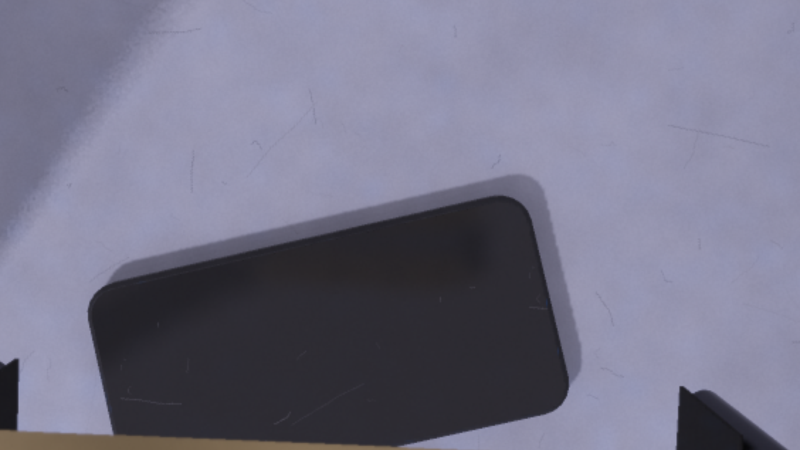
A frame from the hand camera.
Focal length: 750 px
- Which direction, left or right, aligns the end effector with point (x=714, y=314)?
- Right!
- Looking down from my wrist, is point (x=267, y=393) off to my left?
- Yes.
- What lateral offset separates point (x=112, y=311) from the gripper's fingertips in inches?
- My estimate is 3.2 inches left.
